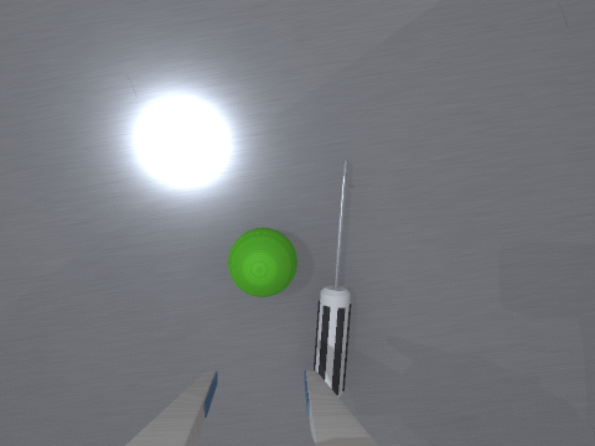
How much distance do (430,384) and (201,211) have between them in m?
0.196

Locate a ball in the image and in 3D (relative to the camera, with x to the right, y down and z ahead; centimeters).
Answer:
[263,262], at (-1.9, 2.2, 21.3)

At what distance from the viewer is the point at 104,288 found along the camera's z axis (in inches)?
10.17

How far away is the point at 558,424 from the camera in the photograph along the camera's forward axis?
0.265 metres

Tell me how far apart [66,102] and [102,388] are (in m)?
0.200

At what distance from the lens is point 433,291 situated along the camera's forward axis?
0.842 ft

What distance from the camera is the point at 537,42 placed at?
0.241 meters

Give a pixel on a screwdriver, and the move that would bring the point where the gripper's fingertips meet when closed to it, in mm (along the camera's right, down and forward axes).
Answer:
[334,317], offset (36, 3, 98)

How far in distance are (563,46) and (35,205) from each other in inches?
14.11

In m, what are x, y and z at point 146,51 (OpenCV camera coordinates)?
(-0.098, -0.112, 0.243)

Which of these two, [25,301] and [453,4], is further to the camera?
[25,301]

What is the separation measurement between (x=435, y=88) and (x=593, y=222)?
13.4 centimetres

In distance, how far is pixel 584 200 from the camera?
0.250 metres

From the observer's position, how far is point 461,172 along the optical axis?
0.816ft

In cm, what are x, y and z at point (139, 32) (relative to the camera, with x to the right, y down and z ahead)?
(-10.3, -12.3, 24.2)

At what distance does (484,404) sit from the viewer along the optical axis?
264mm

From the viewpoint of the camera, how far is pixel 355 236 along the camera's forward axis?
0.253m
